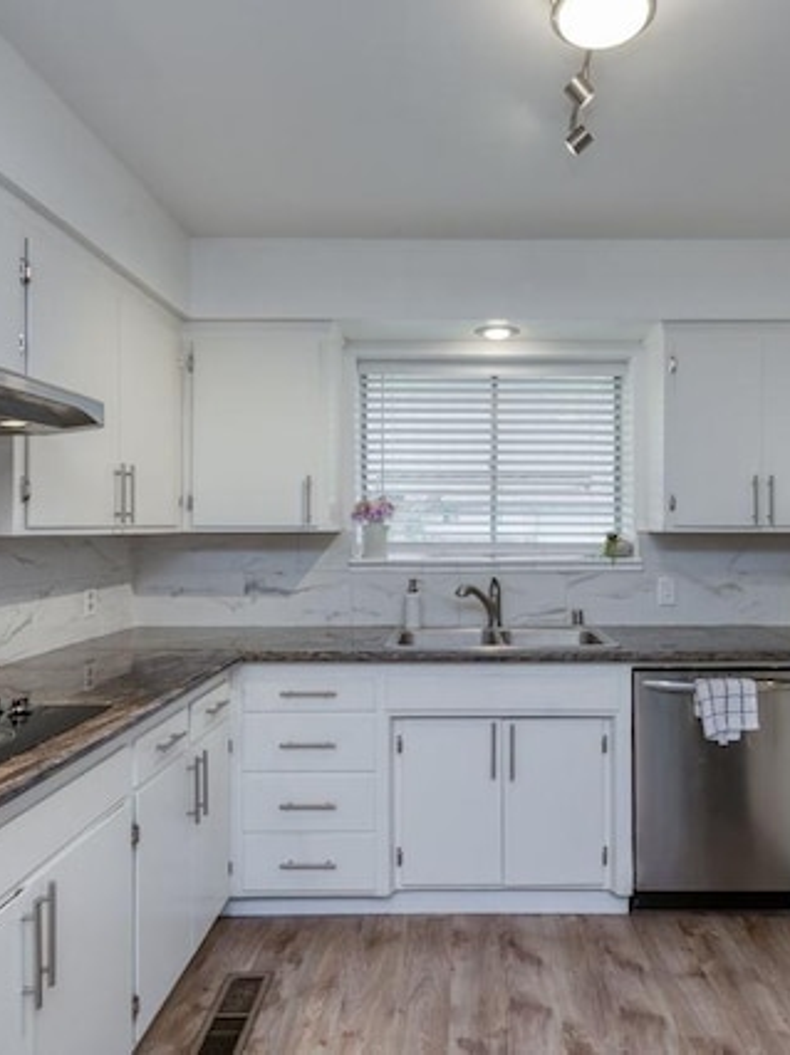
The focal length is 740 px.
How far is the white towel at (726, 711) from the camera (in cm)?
249.0
